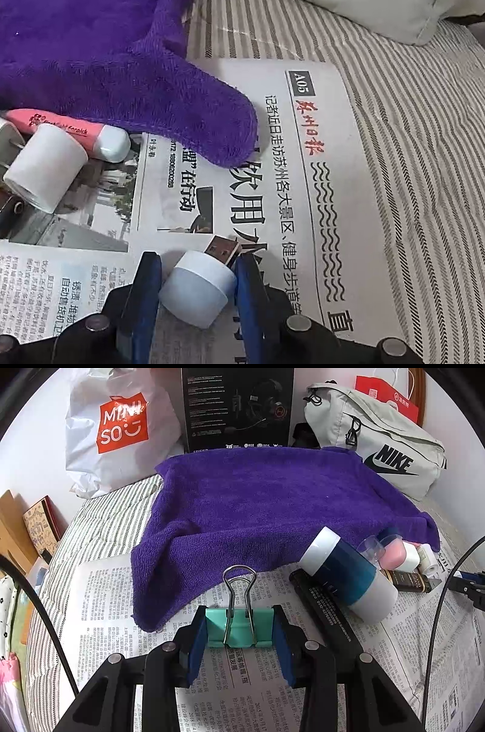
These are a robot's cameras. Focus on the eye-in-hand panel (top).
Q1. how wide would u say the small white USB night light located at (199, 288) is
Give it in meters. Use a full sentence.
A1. From the image, the width of the small white USB night light located at (199, 288) is estimated at 0.023m.

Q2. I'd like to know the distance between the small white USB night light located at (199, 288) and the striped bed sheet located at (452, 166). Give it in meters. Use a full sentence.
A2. Taking depth into account, the small white USB night light located at (199, 288) and the striped bed sheet located at (452, 166) are 0.176m apart.

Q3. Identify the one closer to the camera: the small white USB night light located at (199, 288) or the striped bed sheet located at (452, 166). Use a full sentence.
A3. Between the striped bed sheet located at (452, 166) and the small white USB night light located at (199, 288), the nearer to the camera turns out to be the small white USB night light.

